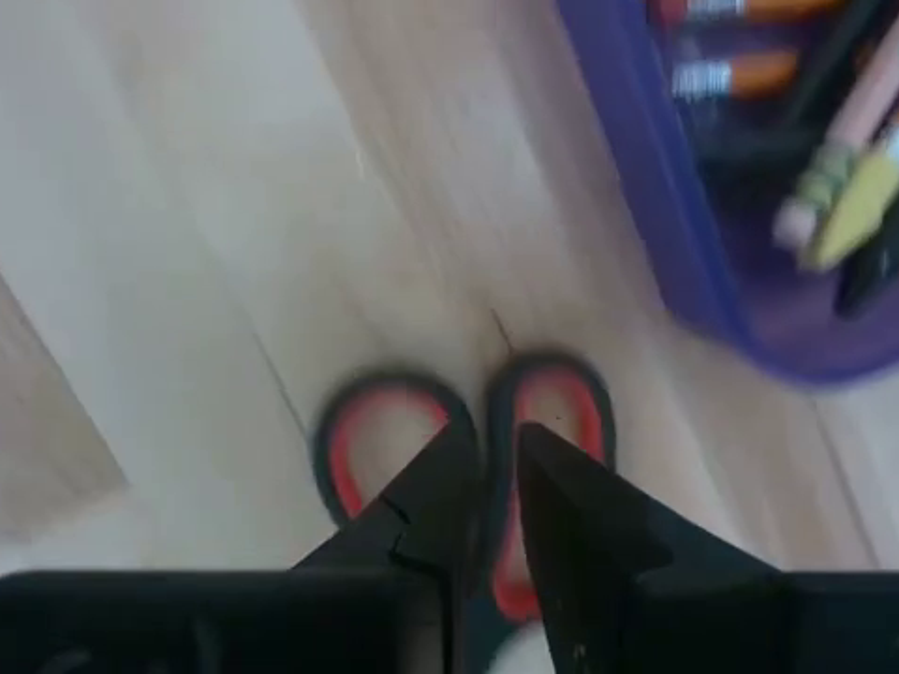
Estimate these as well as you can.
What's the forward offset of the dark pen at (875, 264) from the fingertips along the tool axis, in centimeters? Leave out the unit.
2.4
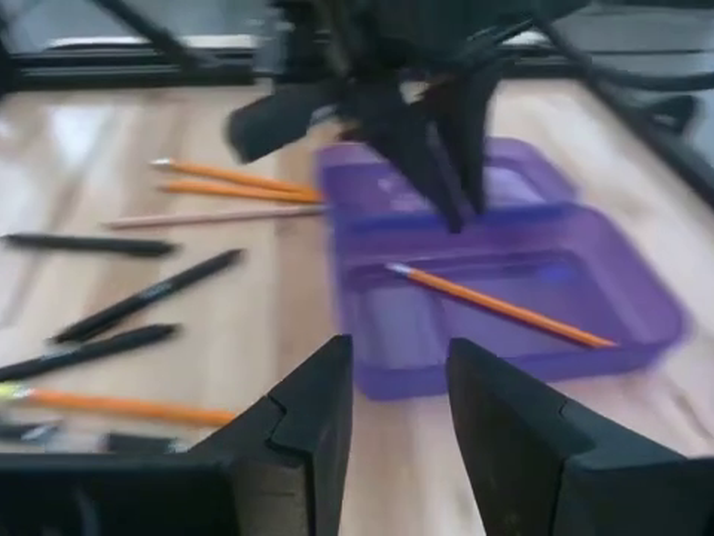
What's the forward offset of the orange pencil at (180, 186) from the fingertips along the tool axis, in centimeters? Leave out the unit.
34.8
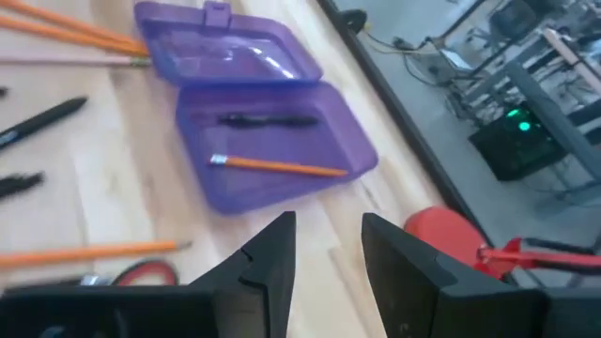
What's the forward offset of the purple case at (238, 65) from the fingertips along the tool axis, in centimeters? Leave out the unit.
32.6
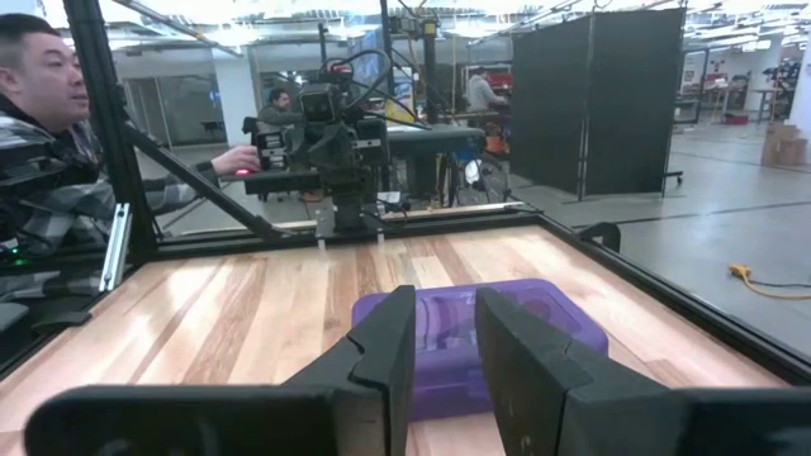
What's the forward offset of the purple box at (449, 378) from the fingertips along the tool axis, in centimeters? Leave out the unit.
17.2
